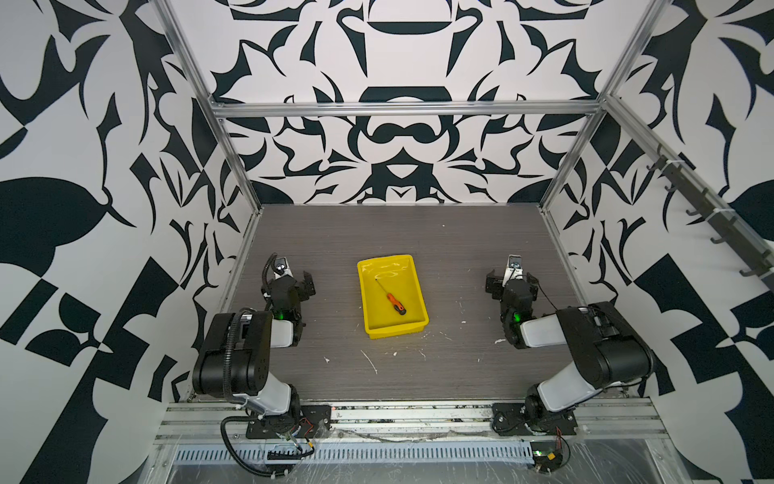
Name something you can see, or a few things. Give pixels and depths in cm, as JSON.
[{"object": "green circuit board", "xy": [547, 457], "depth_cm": 71.2}, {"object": "aluminium front rail", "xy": [636, 420], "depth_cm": 76.6}, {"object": "white slotted cable duct", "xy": [492, 452], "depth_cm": 71.6}]
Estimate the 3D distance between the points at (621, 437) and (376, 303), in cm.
69.7
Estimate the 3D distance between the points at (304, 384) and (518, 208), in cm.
100.7
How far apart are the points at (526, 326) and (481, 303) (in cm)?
26.2
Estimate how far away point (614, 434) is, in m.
0.741
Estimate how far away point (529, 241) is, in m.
1.133
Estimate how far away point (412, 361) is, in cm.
85.0
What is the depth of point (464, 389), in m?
0.809
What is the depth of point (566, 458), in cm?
70.0
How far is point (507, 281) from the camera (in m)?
0.761
